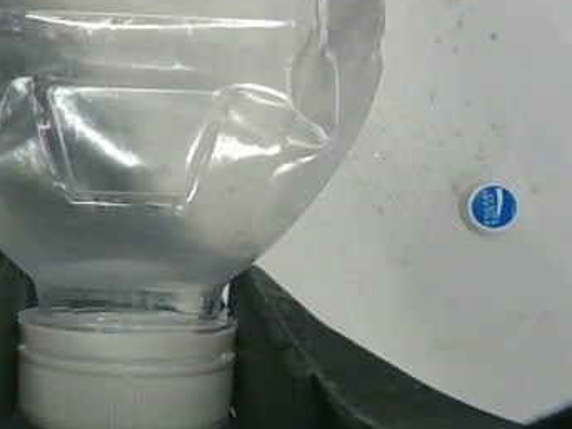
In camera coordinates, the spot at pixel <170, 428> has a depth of 11.2cm.
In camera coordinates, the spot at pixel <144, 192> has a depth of 10.1cm.
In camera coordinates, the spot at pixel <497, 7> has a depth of 45.7cm.
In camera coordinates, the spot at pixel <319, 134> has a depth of 10.8cm.
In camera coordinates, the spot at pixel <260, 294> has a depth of 12.0cm.
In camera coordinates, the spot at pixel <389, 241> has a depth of 46.5cm.
